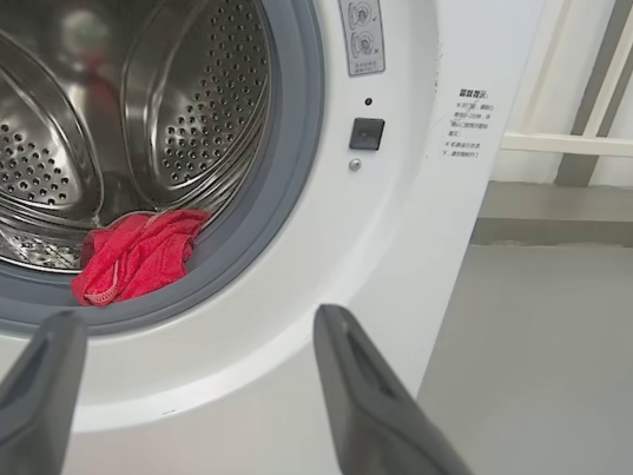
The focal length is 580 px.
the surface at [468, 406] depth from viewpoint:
92 cm
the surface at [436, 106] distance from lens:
40 cm
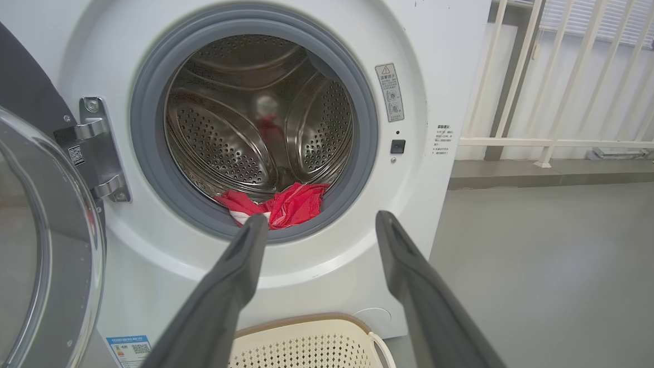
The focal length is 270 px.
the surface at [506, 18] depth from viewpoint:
137 cm
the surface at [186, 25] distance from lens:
32 cm
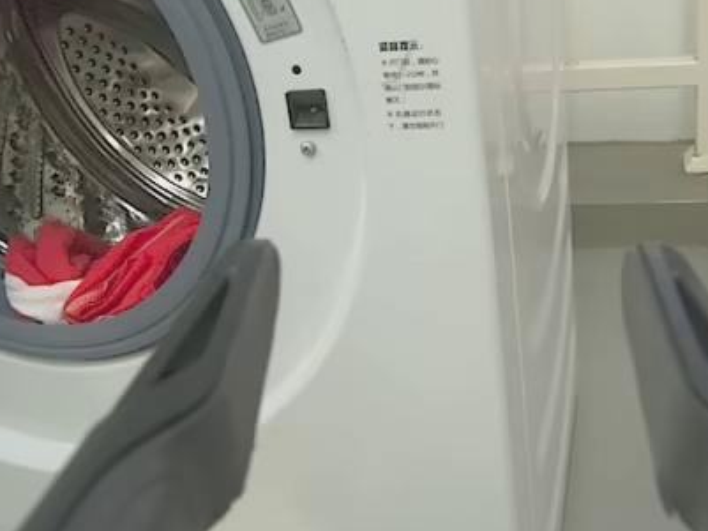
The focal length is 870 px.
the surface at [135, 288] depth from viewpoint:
58 cm
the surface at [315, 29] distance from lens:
44 cm
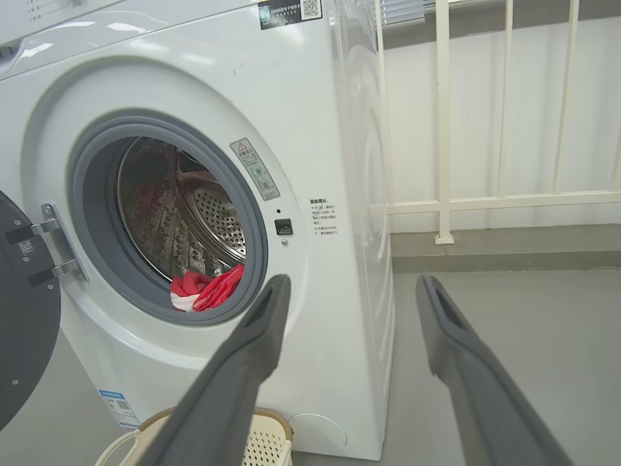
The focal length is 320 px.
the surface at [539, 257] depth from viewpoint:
106 cm
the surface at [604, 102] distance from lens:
101 cm
